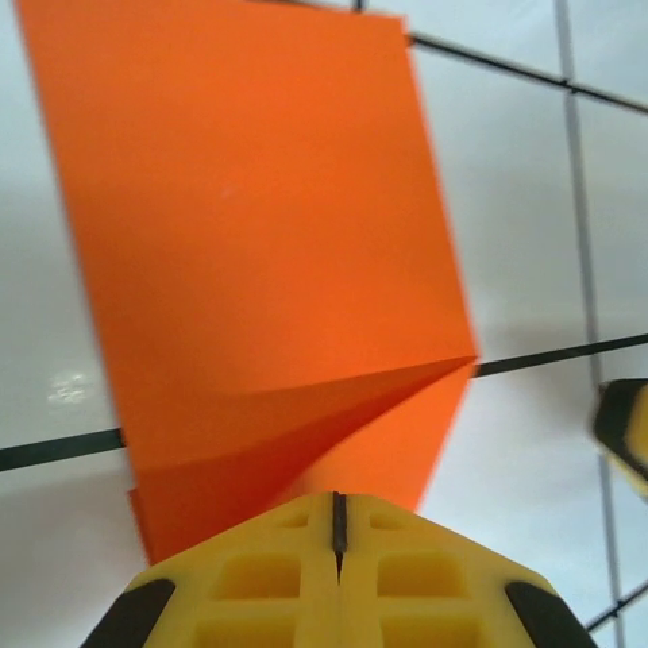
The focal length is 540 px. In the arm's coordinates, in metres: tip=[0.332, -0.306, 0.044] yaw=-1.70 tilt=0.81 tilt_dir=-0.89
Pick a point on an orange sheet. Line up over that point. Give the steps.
Orange sheet: at (243, 151)
Spot straight below the gripper: (252, 489)
Error right in the picture ≈ -0.004 m
Error up in the picture ≈ 0.077 m
Picture right, in the arm's axes = (cos(yaw), sin(yaw)) = (cos(-1.70), sin(-1.70)) = (-0.129, -0.992)
Picture up, in the arm's axes = (-sin(yaw), cos(yaw)) = (0.992, -0.129)
Move = error right × picture right + error up × picture up = -0.004 × (-0.129, -0.992) + 0.077 × (0.992, -0.129) = (0.077, -0.006) m
Goal = tip + move = (0.332, -0.306) + (0.077, -0.006) = (0.409, -0.312) m
Distance to move = √(0.077² + (-0.006)²) = 0.077 m
Lined up to begin with (within 0.02 m)? 0.077 ≥ 0.02, so no
